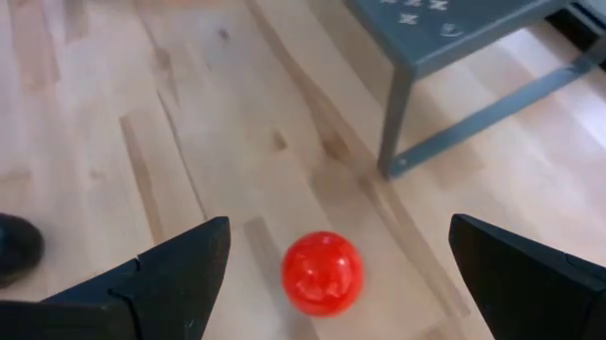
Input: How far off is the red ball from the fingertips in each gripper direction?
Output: 0 inches left, 3 inches down and 3 inches forward
